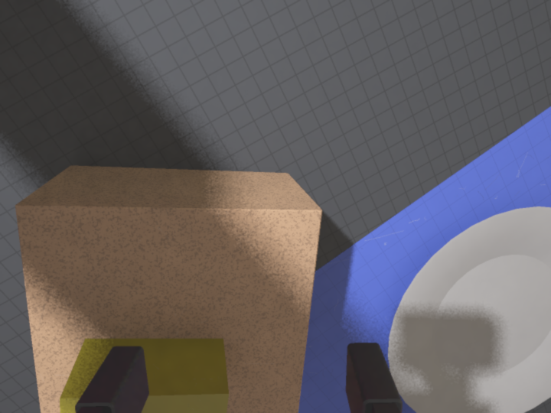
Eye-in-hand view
Which of the spot at (x=314, y=85) and the plate at pixel (x=479, y=320) is at the greater distance from the camera?
A. the plate at pixel (x=479, y=320)
B. the spot at (x=314, y=85)
A
Of the spot at (x=117, y=265) and the spot at (x=40, y=44), which sits deeper in the scene?
A. the spot at (x=40, y=44)
B. the spot at (x=117, y=265)
A
i need the depth for the block at pixel (x=169, y=370)
A. 0.098m
B. 0.145m
C. 0.215m
D. 0.066m
C
distance camera the spot at (x=357, y=134)
A. 0.108m
B. 0.326m
C. 0.187m
B
how far away is the box at pixel (x=173, y=271) from the camera in this shot
A. 0.228m
B. 0.114m
A
More than 0.31m between the camera and the spot at (x=153, y=400)?
A. Yes
B. No
B
